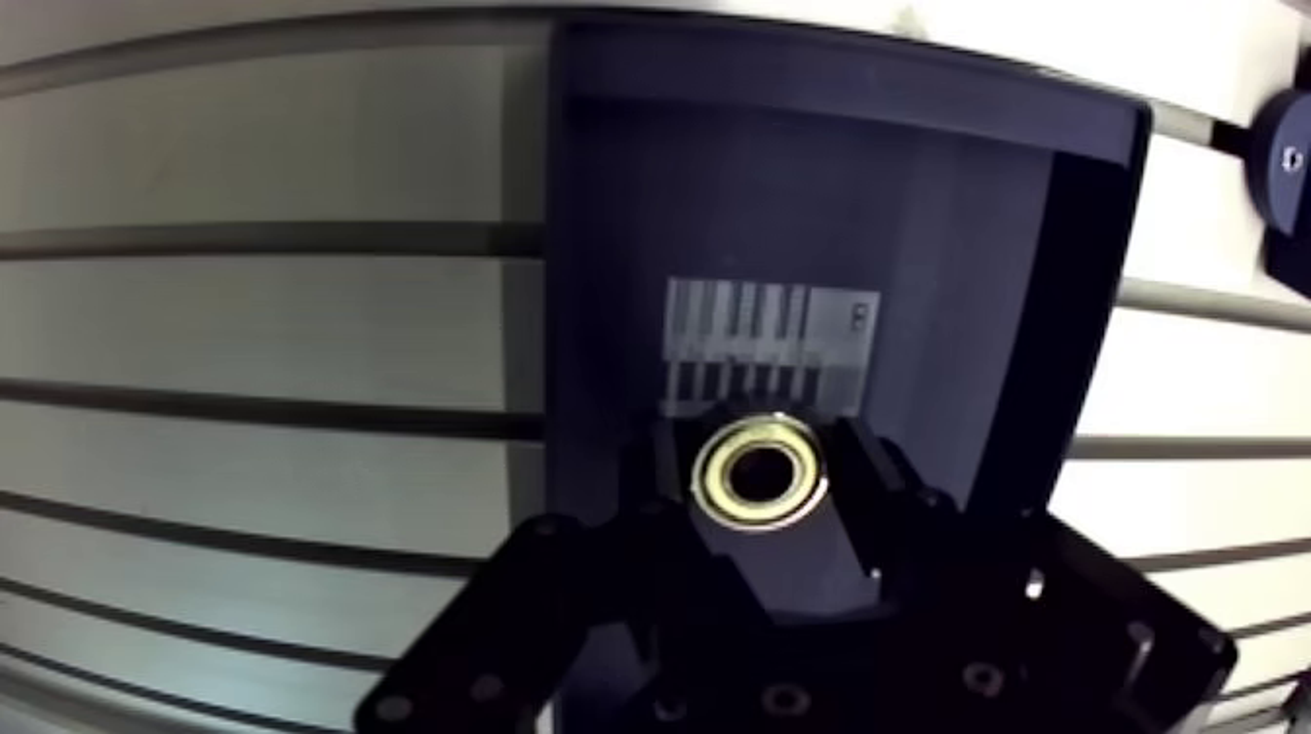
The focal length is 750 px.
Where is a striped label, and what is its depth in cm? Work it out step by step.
Pixel: (771, 340)
Endpoints: (664, 347), (871, 347)
Size in pixels = 871 - 664 = 207 px
Actual size ≈ 5.0 cm
Distance = focal length · actual size / size in pixels = 750 · 5.0 / 207 = 18.1 cm
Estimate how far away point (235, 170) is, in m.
0.162
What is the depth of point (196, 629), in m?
0.237
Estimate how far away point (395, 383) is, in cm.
18.7
